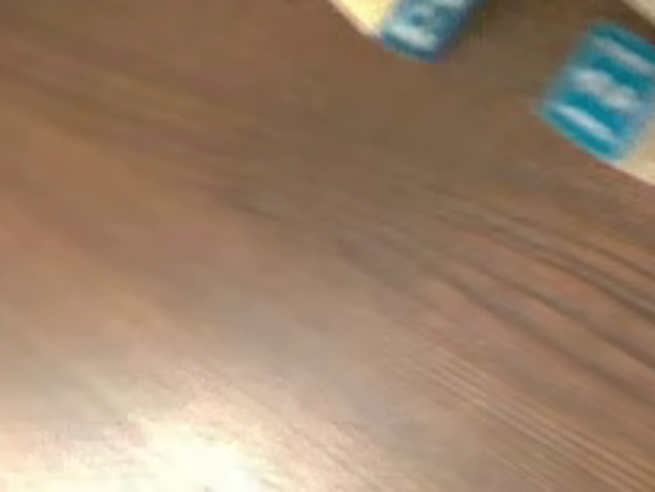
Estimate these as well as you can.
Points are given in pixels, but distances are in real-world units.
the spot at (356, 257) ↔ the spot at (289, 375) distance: 5.1 cm
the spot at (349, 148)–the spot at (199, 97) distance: 9.0 cm
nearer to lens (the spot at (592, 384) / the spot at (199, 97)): the spot at (592, 384)
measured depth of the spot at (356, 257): 36.8 cm
